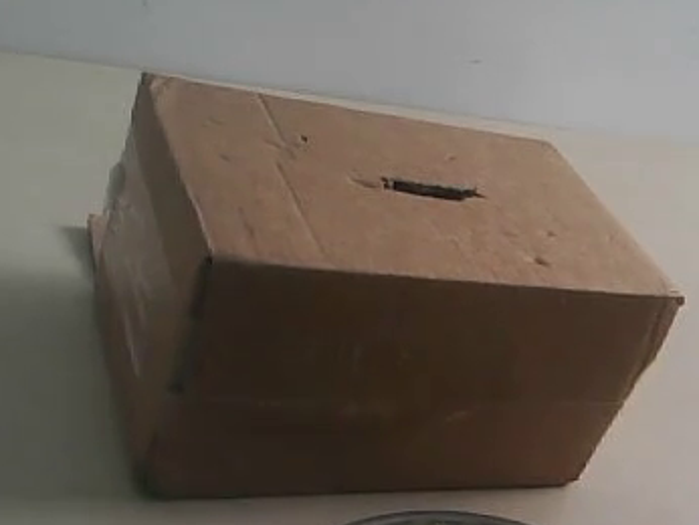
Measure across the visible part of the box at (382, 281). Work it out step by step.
True size ≈ 16.7 cm
Endpoints: (347, 491), (410, 121)
Size in pixels = sqrt((410 - 347)^2 + (491 - 121)^2) = 375 px
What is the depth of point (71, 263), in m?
0.460
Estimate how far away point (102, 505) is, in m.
0.353
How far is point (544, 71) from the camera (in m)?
0.808
